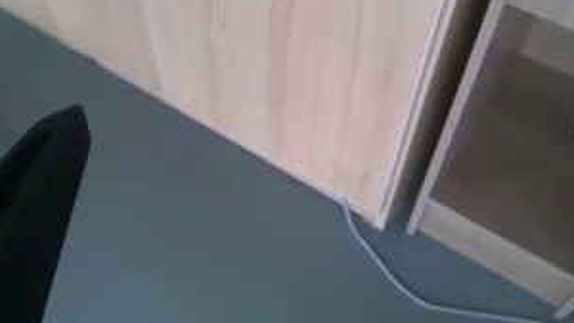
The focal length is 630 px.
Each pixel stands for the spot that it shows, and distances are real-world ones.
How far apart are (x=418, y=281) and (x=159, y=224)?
1.499ft

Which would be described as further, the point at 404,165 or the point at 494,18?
the point at 404,165

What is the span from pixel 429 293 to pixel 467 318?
7.1 centimetres

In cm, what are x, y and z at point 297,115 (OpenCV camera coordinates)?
(1.7, -6.7, 94.9)

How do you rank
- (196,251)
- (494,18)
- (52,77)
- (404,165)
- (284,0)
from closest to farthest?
(494,18) → (284,0) → (404,165) → (196,251) → (52,77)

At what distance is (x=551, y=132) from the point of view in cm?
108.6

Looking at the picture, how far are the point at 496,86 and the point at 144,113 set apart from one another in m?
0.66

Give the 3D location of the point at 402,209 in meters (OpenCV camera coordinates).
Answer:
(0.207, 0.087, 1.120)

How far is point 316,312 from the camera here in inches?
40.51

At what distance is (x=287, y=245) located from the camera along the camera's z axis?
109.5 cm

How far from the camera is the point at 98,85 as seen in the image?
1.27 meters

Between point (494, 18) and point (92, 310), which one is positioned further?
point (92, 310)

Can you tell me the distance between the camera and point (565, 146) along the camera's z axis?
1.06 m

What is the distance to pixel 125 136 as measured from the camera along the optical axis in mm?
1208

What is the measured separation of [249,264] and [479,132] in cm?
45.2

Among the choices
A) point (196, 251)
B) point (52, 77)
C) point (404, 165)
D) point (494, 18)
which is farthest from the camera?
point (52, 77)

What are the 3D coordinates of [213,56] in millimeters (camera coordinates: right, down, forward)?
(-111, -159, 954)

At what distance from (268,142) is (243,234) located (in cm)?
17.4

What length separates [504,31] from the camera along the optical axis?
0.73m

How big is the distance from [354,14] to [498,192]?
0.45 meters

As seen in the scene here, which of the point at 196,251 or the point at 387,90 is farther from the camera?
the point at 196,251

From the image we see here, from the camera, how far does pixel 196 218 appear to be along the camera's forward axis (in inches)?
43.91

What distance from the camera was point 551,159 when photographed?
1054mm
